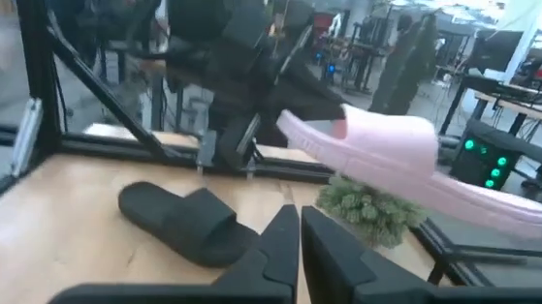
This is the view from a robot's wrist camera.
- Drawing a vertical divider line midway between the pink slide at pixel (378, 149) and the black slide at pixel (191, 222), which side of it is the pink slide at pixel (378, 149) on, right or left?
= right
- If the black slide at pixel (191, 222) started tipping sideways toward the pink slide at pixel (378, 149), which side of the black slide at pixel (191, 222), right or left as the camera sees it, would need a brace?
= right
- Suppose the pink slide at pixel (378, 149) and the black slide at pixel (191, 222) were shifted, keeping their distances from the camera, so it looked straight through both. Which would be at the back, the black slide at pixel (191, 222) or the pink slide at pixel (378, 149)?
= the black slide
